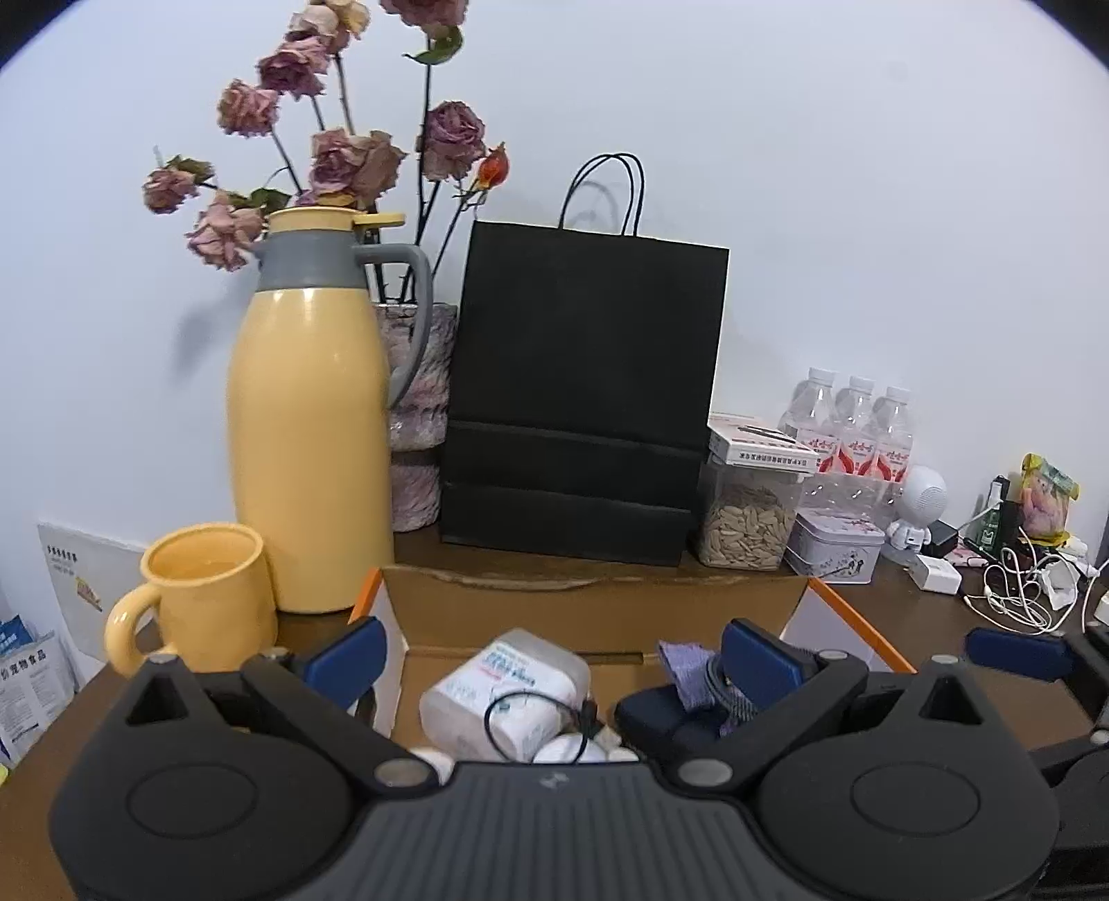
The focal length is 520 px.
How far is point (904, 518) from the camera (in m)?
0.59
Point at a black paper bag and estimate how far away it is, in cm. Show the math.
Position in the image: (583, 367)
Opposite edges: (452, 365), (709, 398)
Apparent size = √((709 - 452)² + (398 - 365)²) = 259 px
Physical size ≈ 24.9 cm
Depth = focal length · physical size / apparent size = 520 · 24.9 / 259 = 50.0 cm
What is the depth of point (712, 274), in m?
0.43
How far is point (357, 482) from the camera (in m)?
0.37
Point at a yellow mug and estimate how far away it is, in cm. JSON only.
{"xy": [209, 589], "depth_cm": 26.4}
